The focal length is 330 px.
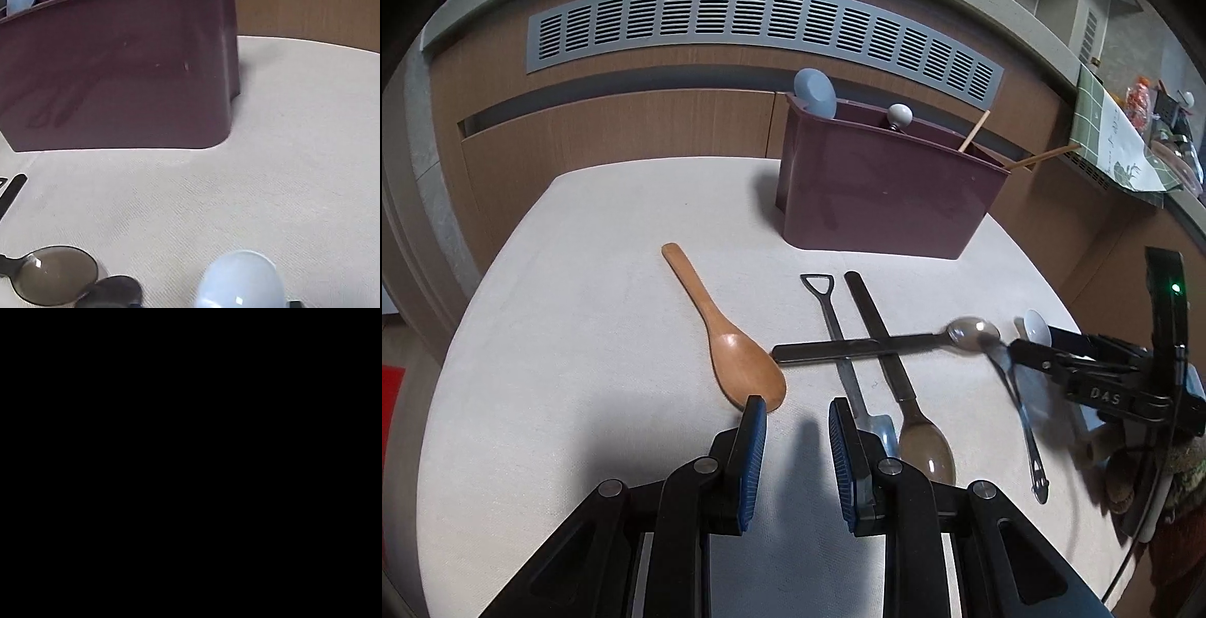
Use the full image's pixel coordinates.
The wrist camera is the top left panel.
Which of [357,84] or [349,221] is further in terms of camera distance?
[357,84]

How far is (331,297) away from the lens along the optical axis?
4.45 inches

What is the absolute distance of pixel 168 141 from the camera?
0.199 meters

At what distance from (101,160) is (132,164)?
0.024 meters

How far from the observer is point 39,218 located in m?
0.176

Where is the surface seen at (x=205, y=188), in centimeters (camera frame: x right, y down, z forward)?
(0.8, 1.8, 17.1)

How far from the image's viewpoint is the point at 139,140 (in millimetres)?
203

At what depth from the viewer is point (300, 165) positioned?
0.570 ft

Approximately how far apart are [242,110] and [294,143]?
0.047 m

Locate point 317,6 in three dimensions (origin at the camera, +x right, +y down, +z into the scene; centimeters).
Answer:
(11.5, -14.6, 27.8)

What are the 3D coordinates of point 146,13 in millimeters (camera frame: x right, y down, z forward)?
(-21, -67, 146)

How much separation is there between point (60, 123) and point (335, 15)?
0.839ft

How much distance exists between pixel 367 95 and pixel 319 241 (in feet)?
0.475

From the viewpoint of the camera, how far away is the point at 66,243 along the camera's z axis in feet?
0.519

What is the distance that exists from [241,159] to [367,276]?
3.65 inches

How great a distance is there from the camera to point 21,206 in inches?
7.38

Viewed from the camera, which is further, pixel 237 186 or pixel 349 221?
pixel 237 186

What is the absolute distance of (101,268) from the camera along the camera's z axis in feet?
0.468

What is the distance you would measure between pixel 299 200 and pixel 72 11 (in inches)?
5.81

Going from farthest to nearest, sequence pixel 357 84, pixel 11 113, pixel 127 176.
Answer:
pixel 357 84 > pixel 11 113 > pixel 127 176

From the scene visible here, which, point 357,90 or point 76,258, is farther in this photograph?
point 357,90

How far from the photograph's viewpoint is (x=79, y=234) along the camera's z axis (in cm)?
16.1

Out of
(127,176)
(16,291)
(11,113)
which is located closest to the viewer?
(16,291)
